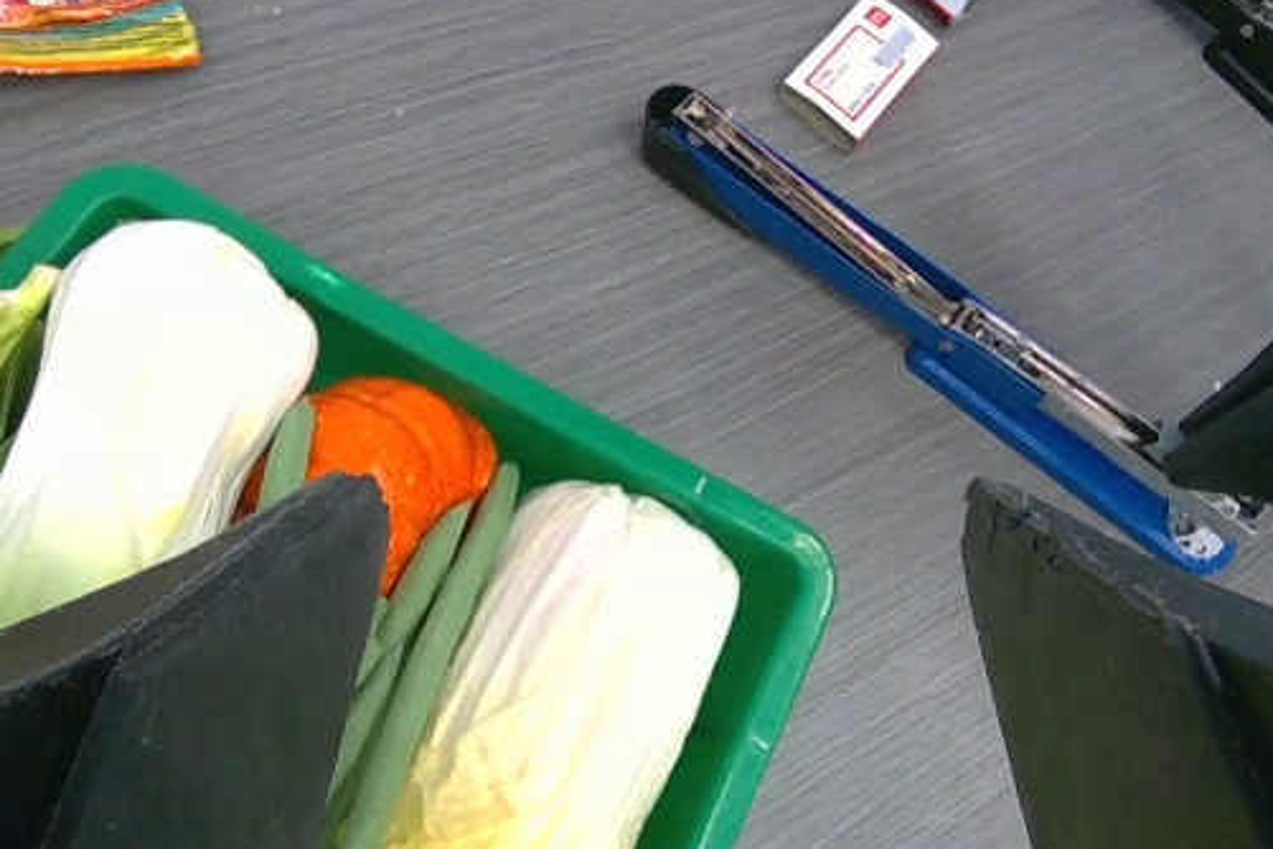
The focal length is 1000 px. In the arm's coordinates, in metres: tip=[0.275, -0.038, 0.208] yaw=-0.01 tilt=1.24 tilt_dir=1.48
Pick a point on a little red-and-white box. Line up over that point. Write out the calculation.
Little red-and-white box: at (862, 64)
Going straight down, the gripper lands at: (574, 605)
Offset right in the picture ≈ 0.120 m
Offset up in the picture ≈ 0.233 m
Picture right, in the arm's axes = (cos(yaw), sin(yaw)) = (cos(-0.01), sin(-0.01)) = (1.000, -0.010)
Picture up, in the arm's axes = (-sin(yaw), cos(yaw)) = (0.010, 1.000)
Move = offset right × picture right + offset up × picture up = 0.120 × (1.000, -0.010) + 0.233 × (0.010, 1.000) = (0.122, 0.232) m
New position = tip + move = (0.275, -0.038) + (0.122, 0.232) = (0.397, 0.194) m
Length of the move = √(0.122² + 0.232²) = 0.262 m
Lined up before moving (within 0.02 m)? 0.262 ≥ 0.02, so no
